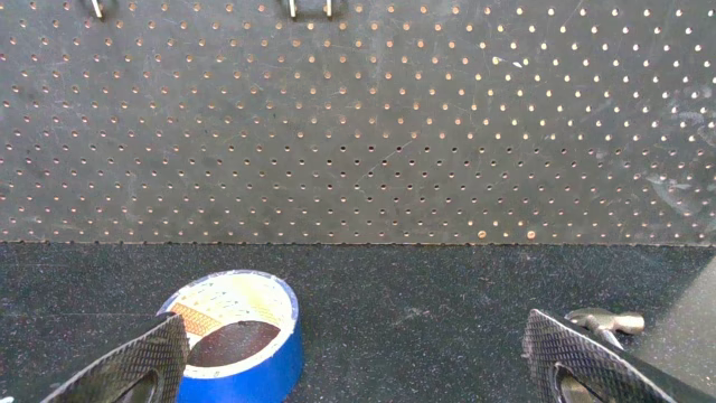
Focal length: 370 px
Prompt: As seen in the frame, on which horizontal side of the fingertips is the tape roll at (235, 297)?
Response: Left.

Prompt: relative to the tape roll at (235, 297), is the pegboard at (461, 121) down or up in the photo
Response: Up.

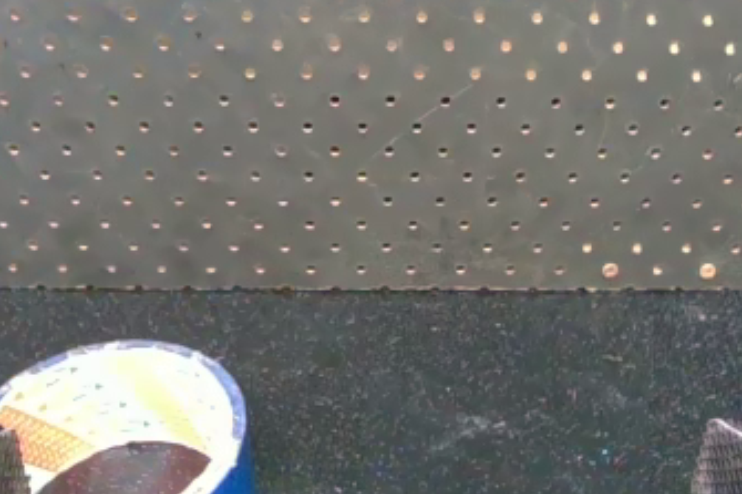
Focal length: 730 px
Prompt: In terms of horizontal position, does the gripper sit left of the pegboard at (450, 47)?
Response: Yes.

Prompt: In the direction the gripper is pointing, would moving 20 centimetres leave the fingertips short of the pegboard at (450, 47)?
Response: Yes.

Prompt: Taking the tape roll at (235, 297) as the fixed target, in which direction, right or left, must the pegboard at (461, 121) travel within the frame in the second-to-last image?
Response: Left.

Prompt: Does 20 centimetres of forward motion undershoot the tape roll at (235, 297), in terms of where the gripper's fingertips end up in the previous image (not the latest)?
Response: No.

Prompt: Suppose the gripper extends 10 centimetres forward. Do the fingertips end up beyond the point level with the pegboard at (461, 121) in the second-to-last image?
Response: No.

